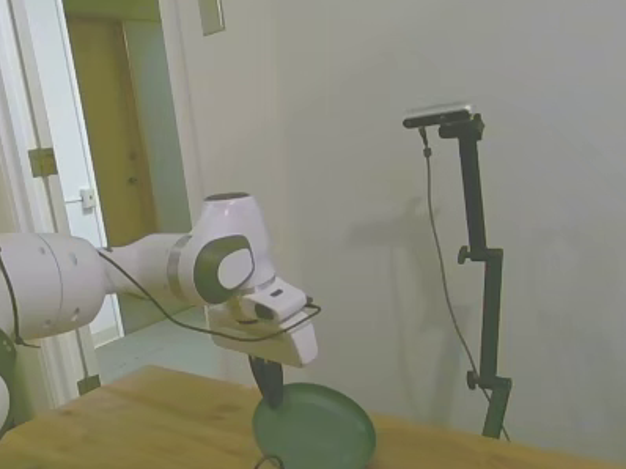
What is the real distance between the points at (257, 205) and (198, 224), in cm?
8.9
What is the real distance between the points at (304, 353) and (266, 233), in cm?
17.5
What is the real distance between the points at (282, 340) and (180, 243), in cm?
20.7
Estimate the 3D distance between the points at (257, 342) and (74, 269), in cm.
38.5
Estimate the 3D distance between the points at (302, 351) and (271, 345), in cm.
5.9
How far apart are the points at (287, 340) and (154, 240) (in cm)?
23.1
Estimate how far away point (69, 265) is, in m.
0.604
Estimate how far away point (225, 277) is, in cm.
78.9
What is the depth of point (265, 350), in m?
0.923
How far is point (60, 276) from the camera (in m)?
0.595
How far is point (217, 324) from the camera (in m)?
0.986
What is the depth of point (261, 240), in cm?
85.6
